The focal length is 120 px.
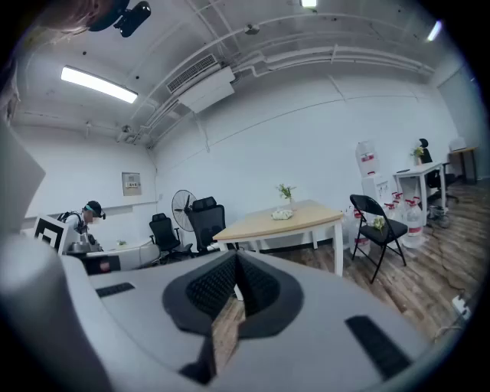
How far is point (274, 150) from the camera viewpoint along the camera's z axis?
1.681 meters

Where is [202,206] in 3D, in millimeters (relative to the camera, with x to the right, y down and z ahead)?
(-564, 169, 1619)

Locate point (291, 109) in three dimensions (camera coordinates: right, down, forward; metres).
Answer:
(0.835, -1.392, 1.534)

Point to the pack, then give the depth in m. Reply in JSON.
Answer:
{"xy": [281, 217], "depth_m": 0.940}

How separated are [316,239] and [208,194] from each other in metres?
1.960

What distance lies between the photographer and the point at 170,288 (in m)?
0.048

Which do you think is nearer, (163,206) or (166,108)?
(166,108)

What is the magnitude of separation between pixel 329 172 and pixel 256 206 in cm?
121.5

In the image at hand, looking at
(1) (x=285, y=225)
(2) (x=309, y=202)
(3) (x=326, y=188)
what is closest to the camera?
(1) (x=285, y=225)

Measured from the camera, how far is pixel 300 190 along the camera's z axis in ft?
5.155

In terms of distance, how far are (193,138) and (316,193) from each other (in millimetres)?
2544

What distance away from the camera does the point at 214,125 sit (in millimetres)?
2059

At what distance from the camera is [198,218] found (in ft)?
5.088

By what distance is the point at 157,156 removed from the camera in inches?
108.19

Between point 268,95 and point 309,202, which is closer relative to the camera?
point 309,202

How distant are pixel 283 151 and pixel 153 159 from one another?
131.94 inches

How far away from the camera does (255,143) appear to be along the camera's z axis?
70.27 inches

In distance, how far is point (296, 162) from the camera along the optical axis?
1.570 m
